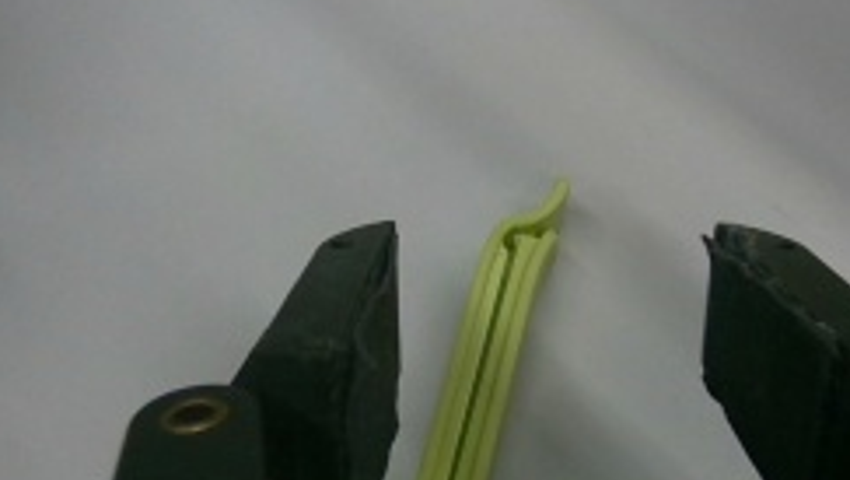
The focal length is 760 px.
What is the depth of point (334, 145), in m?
0.154
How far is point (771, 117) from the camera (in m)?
0.160
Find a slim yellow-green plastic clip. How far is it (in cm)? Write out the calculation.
Pixel: (487, 373)
Edge pixels: (452, 361), (513, 378)
Size in the image = √((513 − 452)² + (378 − 361)²) = 63 px
True size ≈ 1.0 cm
Distance = focal length × true size ÷ size in the image = 760 × 1.0 ÷ 63 = 12.1 cm
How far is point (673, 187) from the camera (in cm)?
15.1
